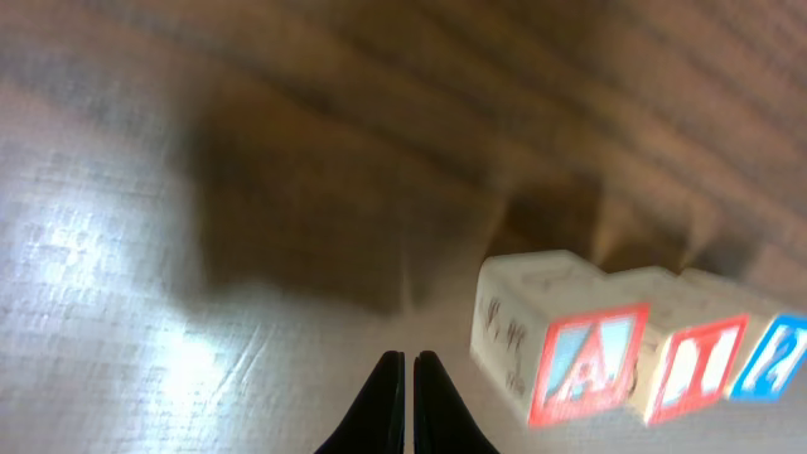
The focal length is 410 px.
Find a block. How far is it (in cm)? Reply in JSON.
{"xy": [559, 327], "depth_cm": 8.8}
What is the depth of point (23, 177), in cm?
7.3
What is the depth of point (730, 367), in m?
0.117
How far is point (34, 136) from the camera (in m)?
0.072
